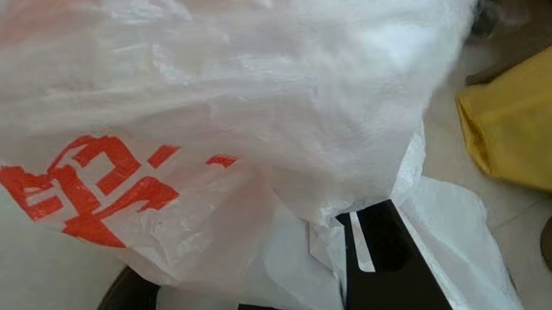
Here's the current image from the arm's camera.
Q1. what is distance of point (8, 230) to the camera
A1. About 49.6 cm

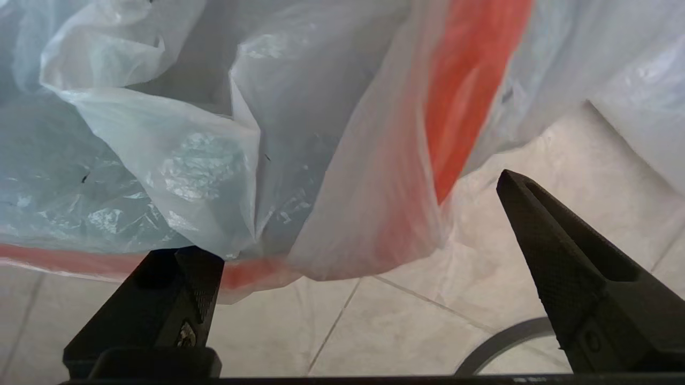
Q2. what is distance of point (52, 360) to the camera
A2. About 38.1 cm

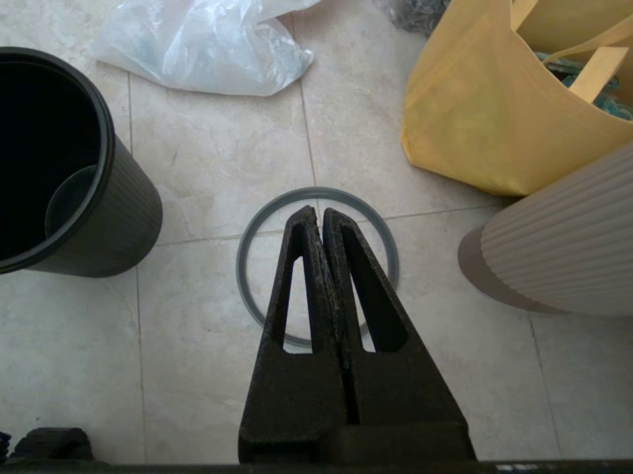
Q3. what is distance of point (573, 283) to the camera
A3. About 47.9 cm

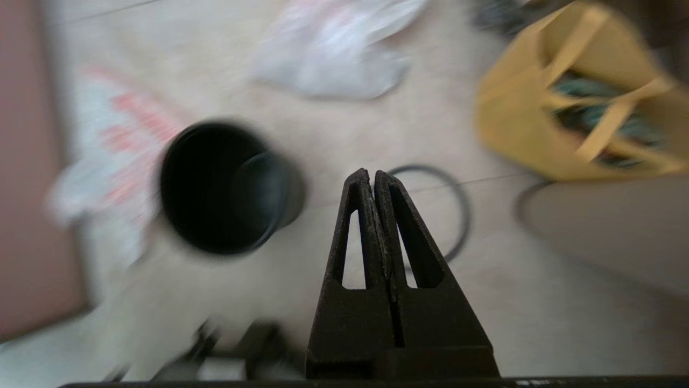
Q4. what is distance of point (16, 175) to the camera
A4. About 81.4 cm

